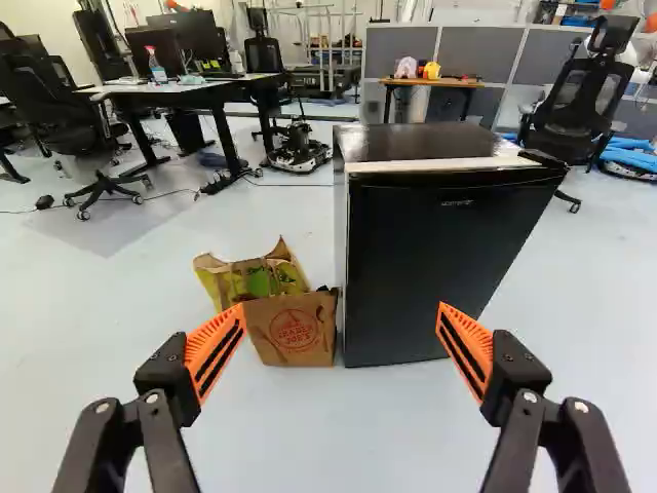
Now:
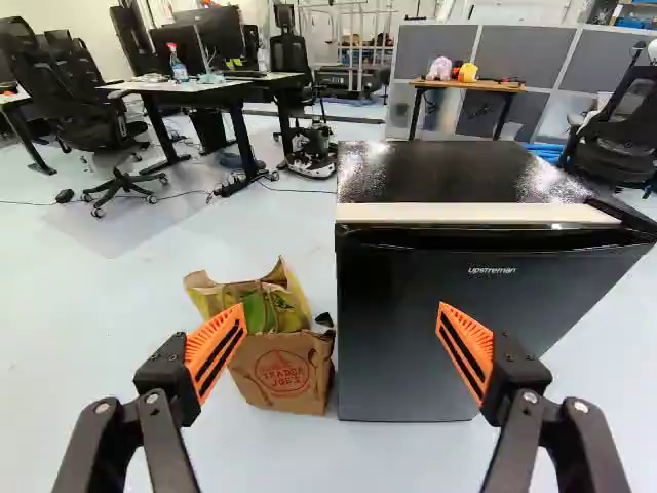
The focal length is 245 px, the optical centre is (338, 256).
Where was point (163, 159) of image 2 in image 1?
[142, 162]
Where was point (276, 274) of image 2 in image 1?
[279, 251]
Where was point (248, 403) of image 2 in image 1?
[264, 363]
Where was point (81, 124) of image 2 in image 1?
[64, 127]
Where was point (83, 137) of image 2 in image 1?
[65, 140]
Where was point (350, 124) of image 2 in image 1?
[326, 123]
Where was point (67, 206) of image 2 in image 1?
[48, 212]
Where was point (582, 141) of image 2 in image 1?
[532, 127]
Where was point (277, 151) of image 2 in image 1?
[257, 150]
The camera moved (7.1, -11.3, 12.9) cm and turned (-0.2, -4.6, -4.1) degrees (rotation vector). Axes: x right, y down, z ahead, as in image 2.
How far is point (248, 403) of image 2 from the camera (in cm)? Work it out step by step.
In image 1: (264, 363)
Lens distortion: small
Without the rotation = (264, 363) rotated by (0.2, 4.6, 4.1) degrees = (278, 355)
Shift in y = 355 - 403 = -48 px
Pixels from centre = 355 - 256 = 99 px
Depth = (focal length · move down - pixels from centre · move ahead) / shift = (245 · (-11.3) - 99 · 12.9) / (-48) = (-2768.5 - 1277.1) / (-48) = -4045.6 / (-48) = 84.3 cm
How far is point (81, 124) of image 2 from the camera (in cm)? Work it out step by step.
In image 1: (64, 127)
Lens distortion: too large to triangulate
Depth ≈ 158.7 cm
